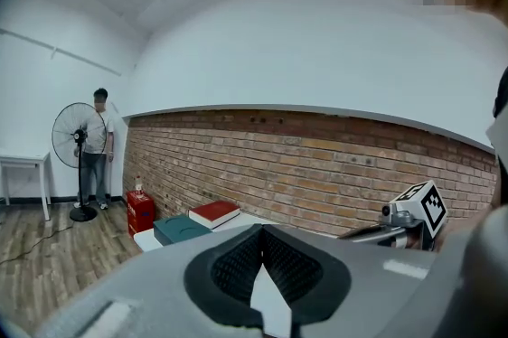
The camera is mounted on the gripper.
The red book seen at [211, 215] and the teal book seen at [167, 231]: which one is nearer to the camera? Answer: The teal book.
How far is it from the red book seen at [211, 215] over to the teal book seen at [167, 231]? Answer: About 0.265 meters.
